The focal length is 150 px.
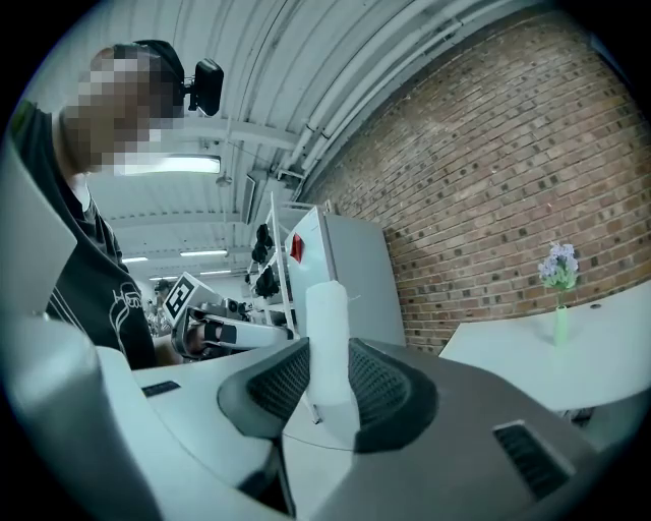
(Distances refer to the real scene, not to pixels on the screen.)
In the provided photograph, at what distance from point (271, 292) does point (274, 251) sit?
487 millimetres

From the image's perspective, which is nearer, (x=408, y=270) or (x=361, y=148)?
(x=408, y=270)

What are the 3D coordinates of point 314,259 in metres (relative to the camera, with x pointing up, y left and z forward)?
(0.000, 0.079, 0.839)

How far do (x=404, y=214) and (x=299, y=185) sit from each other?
1.591 metres

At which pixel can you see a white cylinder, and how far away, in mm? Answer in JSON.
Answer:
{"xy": [328, 321], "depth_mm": 109}

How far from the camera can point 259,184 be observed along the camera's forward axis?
1.981 metres

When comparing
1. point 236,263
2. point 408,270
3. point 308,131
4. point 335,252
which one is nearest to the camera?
point 335,252

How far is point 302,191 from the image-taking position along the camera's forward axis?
228.6cm

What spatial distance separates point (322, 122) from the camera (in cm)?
123.3

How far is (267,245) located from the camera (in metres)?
1.469

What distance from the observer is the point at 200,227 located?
9.466 ft

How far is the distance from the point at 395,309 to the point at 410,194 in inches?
33.00

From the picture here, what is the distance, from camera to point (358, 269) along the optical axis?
2.899ft

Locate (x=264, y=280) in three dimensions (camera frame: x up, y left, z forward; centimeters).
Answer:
(-18.9, 59.4, 134.6)

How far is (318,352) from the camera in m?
0.100

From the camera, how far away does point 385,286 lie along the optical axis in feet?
3.265

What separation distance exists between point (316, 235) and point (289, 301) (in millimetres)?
635

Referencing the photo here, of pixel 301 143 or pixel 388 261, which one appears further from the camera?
pixel 301 143
